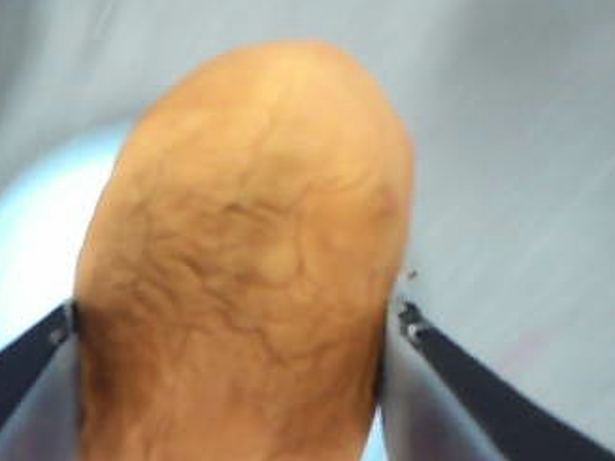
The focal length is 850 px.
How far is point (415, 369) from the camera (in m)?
0.11
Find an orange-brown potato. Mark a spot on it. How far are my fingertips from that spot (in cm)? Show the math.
Where the fingertips would meet: pixel (231, 322), depth ≈ 13.4 cm
Orange-brown potato: pixel (240, 263), depth ≈ 11.3 cm
Forward = object depth - fingertip depth = 11.3 - 13.4 = -2.1 cm
Right of the fingertips ≈ 0.1 cm
Down from the fingertips ≈ -1.2 cm
Total distance = sqrt(forward^2 + right^2 + down^2) = sqrt((-2.1)^2 + 0.1^2 + (-1.2)^2) = 2.4 cm
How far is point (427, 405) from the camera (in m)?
0.11
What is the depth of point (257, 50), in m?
0.13
